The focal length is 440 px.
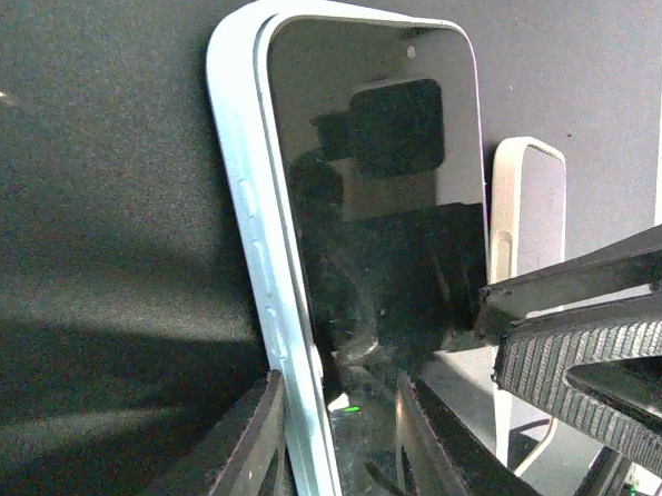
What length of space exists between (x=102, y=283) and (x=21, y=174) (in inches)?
0.81

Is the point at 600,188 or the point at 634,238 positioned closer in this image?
the point at 634,238

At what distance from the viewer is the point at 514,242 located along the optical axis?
17.6 cm

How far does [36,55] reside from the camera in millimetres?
66

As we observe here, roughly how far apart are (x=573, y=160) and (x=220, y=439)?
0.947 feet

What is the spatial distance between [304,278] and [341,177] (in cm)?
2.4

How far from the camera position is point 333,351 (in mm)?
101

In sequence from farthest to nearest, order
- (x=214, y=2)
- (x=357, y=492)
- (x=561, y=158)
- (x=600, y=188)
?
(x=600, y=188) > (x=561, y=158) > (x=357, y=492) > (x=214, y=2)

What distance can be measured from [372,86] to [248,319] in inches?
2.44

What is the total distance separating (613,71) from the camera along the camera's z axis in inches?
14.06

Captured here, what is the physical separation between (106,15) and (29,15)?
11 millimetres

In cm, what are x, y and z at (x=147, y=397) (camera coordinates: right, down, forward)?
(-3.4, 2.8, 8.1)

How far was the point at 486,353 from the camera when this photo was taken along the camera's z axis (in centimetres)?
16.5

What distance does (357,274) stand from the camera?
0.105m

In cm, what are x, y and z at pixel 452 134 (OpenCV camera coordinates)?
(3.8, -3.6, 13.6)

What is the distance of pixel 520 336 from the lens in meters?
0.103

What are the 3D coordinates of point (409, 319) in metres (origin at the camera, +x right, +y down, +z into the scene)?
(0.022, 0.020, 0.124)

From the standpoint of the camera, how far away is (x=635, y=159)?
1.515 ft

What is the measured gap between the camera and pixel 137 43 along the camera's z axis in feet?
0.252

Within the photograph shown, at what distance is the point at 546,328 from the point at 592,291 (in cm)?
3.0

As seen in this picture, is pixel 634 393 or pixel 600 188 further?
pixel 600 188

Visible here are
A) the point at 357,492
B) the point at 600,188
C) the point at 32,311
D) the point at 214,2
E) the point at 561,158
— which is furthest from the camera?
the point at 600,188

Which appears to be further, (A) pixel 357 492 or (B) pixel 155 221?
(A) pixel 357 492
